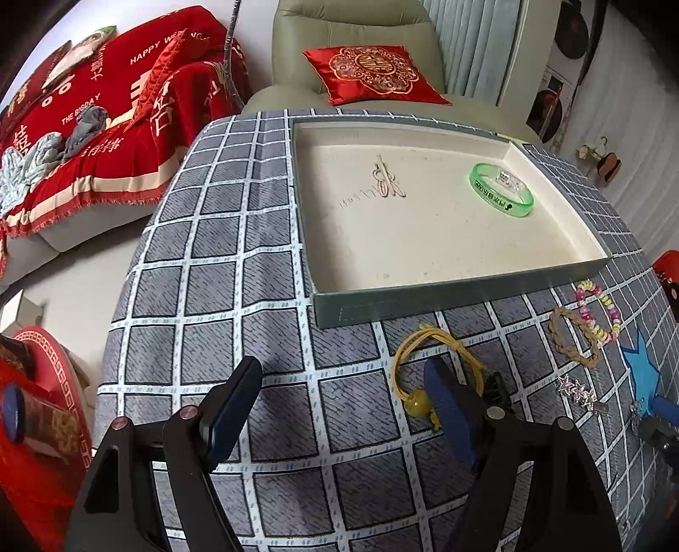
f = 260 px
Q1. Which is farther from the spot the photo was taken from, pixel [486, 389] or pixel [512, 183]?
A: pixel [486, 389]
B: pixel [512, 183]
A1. B

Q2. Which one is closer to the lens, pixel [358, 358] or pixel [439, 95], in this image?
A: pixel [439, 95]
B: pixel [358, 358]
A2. B

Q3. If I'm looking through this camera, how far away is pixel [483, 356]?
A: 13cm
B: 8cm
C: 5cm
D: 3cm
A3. A

